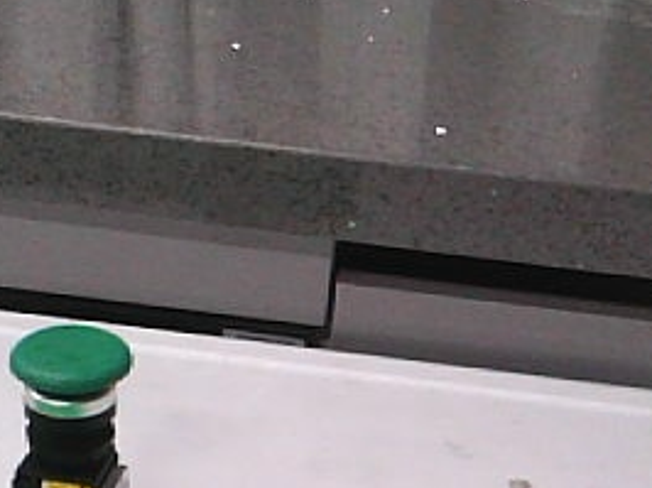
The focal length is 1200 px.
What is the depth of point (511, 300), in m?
0.543
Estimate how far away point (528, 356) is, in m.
0.554
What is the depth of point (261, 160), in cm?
51.3
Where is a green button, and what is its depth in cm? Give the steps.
Pixel: (60, 361)
Endpoints: (11, 361), (131, 361)
Span in pixels = 131 - 11 = 120 px
Real span ≈ 3.7 cm
Distance = focal length × real span / span in pixels = 1200 × 3.7 / 120 = 37.0 cm
